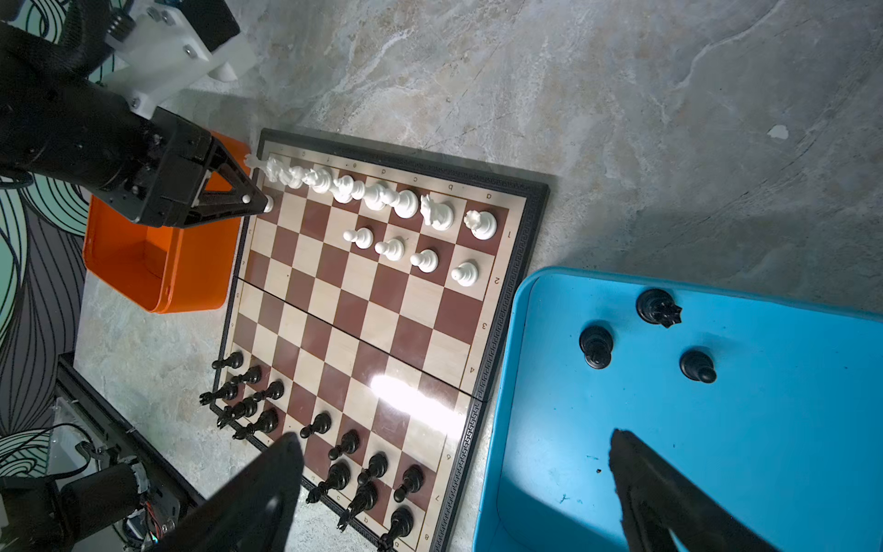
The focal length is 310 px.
[request] In photo terms, if a rope tied to the blue tray near (774,435) is pulled leftwards, does the blue tray near (774,435) move toward the centre or away from the centre?
A. toward the centre
B. away from the centre
[reply] A.
[request] To keep the part of the blue tray near (774,435) in view, which half of the photo should you cover, the right or left?
A. left
B. right
[reply] A.
[request] Pulling the orange tray near (167,267) toward the side edge of the photo it's closest to: right or left?
A. right
B. left
[reply] B.
